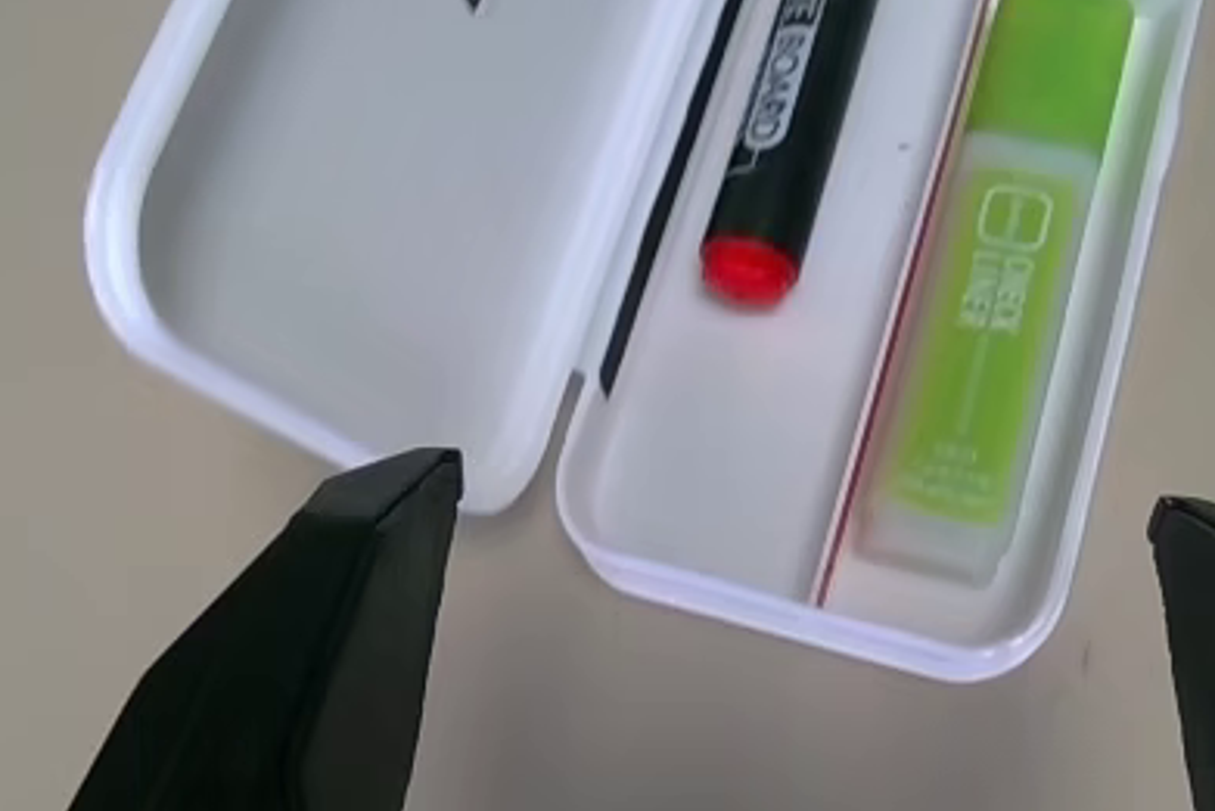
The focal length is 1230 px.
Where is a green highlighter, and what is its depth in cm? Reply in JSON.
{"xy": [943, 511], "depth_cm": 20.2}
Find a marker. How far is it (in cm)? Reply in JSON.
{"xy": [781, 156], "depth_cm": 22.1}
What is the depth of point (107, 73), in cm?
26.4
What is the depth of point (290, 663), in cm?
8.7
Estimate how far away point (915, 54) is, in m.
0.235
